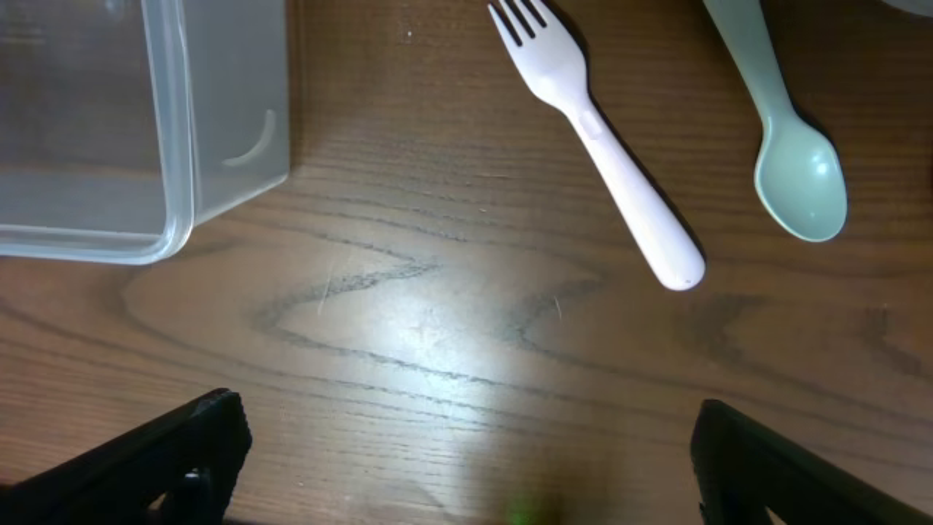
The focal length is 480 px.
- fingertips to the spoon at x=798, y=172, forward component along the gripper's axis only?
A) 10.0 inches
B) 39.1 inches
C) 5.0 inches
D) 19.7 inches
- C
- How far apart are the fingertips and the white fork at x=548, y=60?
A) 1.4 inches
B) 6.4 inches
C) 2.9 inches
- B
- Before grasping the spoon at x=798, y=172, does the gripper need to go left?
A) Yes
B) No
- B
